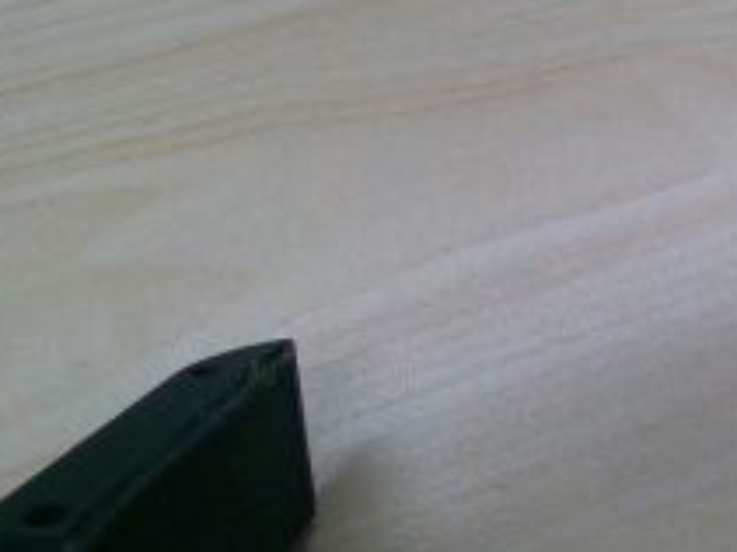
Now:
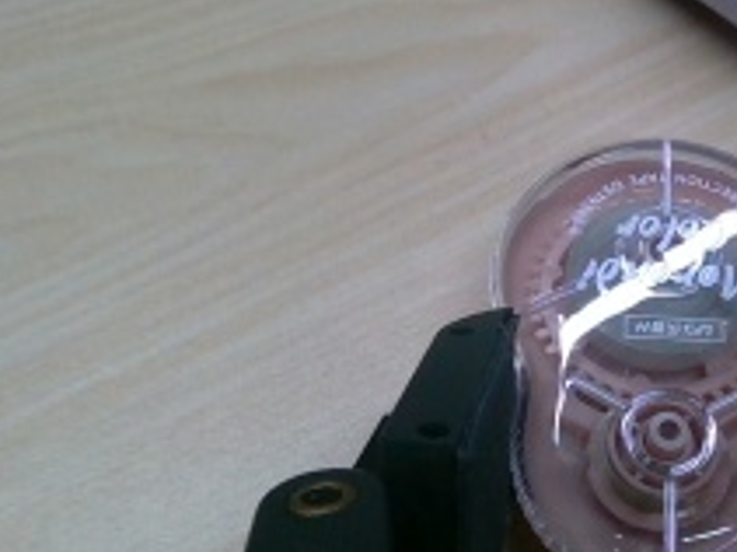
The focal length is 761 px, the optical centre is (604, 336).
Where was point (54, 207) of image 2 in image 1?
out of view
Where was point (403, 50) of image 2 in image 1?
out of view
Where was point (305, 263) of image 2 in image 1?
out of view
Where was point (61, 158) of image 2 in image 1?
out of view
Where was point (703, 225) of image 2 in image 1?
out of view
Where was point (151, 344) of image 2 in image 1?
out of view
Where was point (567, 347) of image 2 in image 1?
out of view
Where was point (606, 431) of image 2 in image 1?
out of view
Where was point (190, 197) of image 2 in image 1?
out of view
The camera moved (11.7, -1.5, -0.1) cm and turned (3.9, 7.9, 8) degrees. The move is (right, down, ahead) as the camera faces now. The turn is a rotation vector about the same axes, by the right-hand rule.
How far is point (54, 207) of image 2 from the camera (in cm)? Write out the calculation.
Same point in image 1: out of view, so can't triangulate
Estimated depth ≈ 13.6 cm
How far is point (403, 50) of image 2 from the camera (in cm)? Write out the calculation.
Same point in image 1: out of view, so can't triangulate
Estimated depth ≈ 16.2 cm
